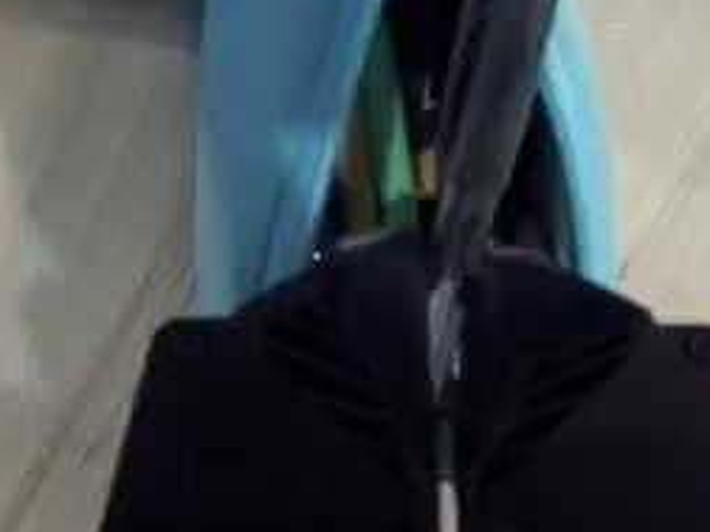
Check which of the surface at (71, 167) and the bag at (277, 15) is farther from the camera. the surface at (71, 167)
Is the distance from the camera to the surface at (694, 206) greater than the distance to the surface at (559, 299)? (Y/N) Y
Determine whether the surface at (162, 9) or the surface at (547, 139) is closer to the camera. Pretty sure it's the surface at (547, 139).
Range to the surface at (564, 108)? The surface at (564, 108) sits about 219 mm away.
